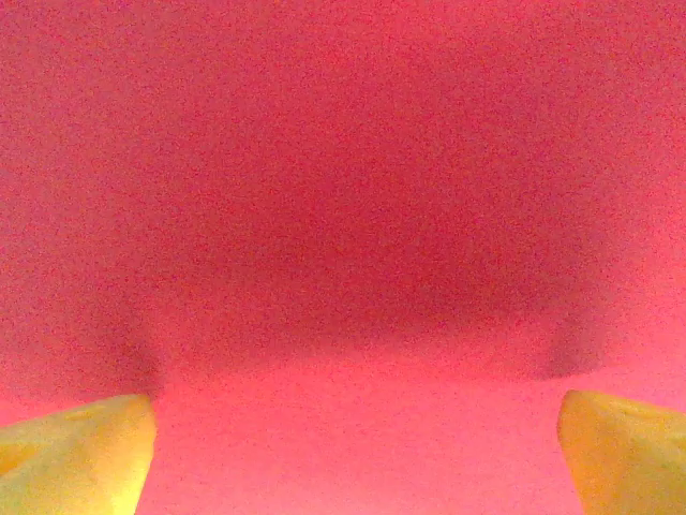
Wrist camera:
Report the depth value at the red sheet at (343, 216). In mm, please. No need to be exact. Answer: 84 mm.
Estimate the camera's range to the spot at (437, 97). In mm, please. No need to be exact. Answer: 75 mm.
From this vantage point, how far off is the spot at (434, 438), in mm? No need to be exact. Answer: 107 mm.
